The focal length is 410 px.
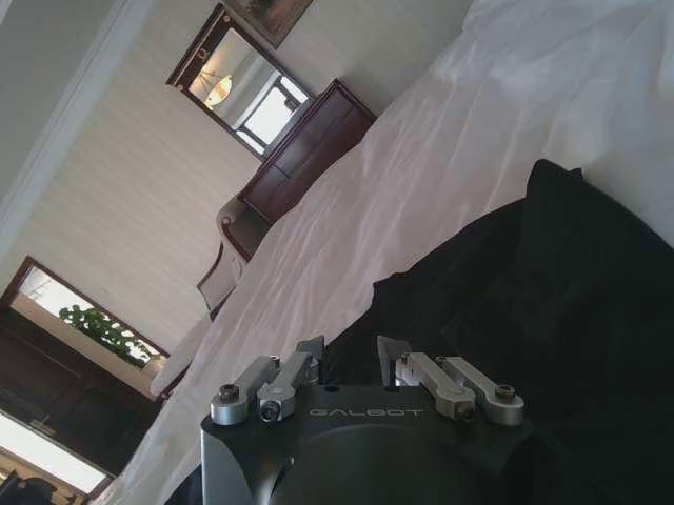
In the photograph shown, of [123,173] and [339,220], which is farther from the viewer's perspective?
[123,173]

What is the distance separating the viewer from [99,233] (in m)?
3.90

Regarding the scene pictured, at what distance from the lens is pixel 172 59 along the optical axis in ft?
10.70

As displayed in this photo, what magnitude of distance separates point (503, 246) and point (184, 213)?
12.427ft

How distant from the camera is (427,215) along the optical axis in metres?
0.46

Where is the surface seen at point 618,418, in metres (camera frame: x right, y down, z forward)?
(0.117, 0.067, 0.168)

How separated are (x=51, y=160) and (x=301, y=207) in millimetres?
3304

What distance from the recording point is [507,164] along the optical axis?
15.80 inches

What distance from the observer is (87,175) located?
3679mm

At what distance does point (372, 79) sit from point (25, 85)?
249.5cm

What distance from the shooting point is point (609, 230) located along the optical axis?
0.23 metres

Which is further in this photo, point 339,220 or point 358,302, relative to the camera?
point 339,220

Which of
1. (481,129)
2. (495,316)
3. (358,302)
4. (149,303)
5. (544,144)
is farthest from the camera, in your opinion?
(149,303)

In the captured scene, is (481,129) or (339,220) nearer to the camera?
(481,129)

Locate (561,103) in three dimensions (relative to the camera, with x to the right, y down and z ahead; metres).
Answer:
(0.221, -0.147, 0.394)

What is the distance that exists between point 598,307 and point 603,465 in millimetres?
77

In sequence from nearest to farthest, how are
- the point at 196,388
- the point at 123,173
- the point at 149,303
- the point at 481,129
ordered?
the point at 481,129
the point at 196,388
the point at 123,173
the point at 149,303

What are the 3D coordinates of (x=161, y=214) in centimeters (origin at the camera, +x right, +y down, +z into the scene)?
(-157.3, -38.4, 379.0)

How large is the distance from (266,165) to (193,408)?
8.468 feet

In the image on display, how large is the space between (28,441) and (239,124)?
362.7 cm

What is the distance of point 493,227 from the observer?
0.33 metres

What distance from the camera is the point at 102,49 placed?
10.542 feet

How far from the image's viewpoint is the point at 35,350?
4.30 meters
